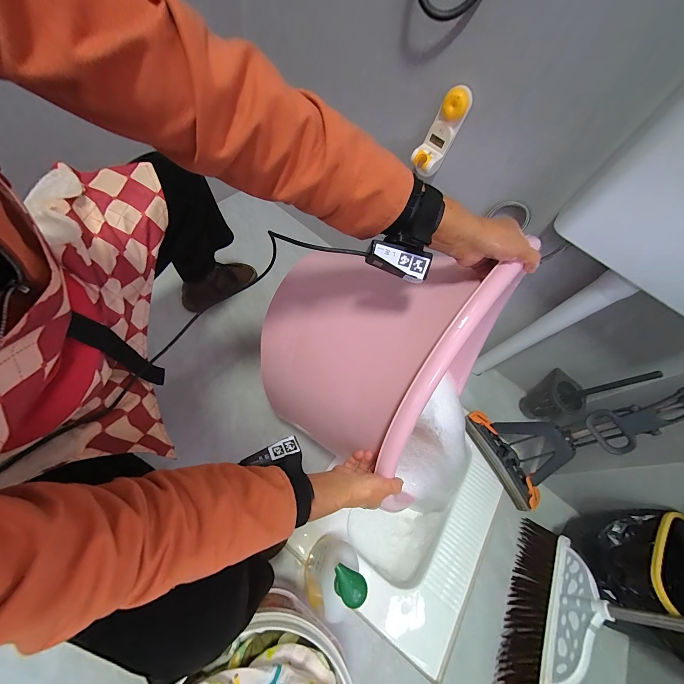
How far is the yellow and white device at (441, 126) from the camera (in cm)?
64.8
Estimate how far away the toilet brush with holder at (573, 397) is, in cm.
83.8
